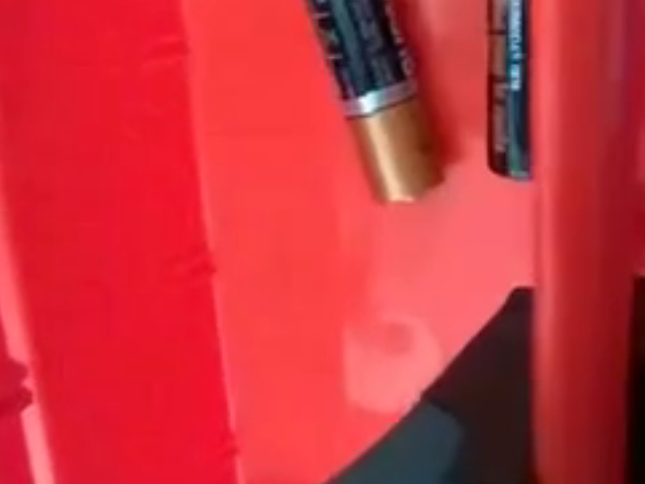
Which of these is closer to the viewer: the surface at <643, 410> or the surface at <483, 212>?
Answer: The surface at <643, 410>.
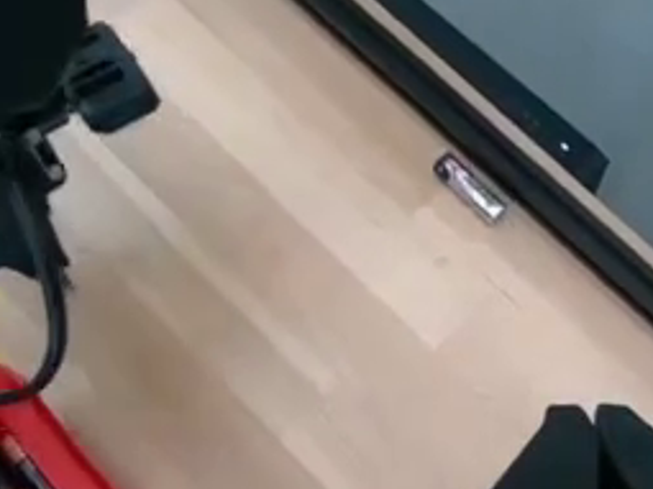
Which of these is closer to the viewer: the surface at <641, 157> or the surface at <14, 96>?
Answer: The surface at <14, 96>.
